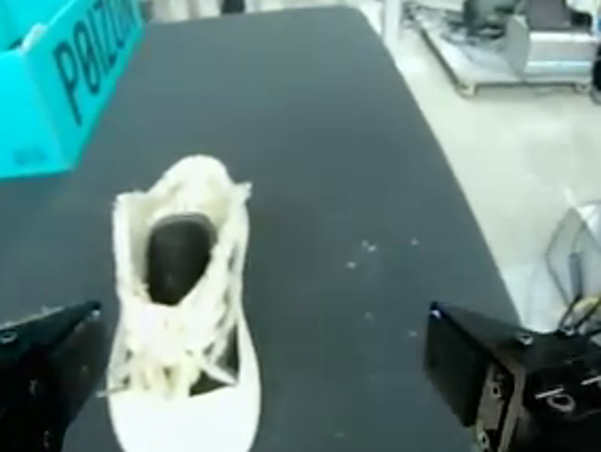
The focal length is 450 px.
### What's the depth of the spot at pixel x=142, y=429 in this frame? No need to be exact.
Approximately 23 centimeters.

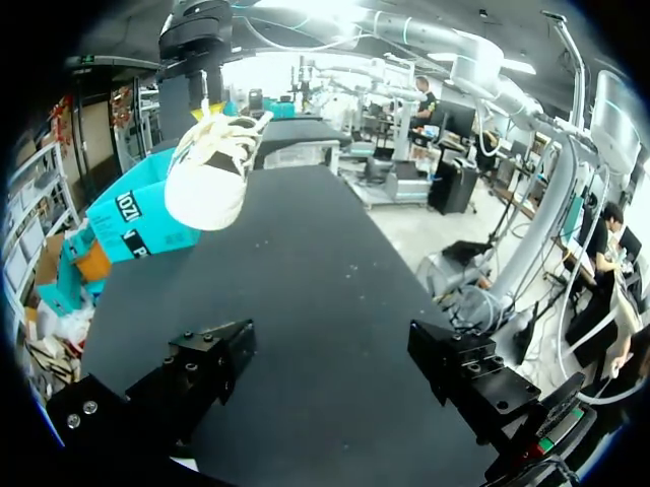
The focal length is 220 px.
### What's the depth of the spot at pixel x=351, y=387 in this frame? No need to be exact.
Approximately 22 centimeters.

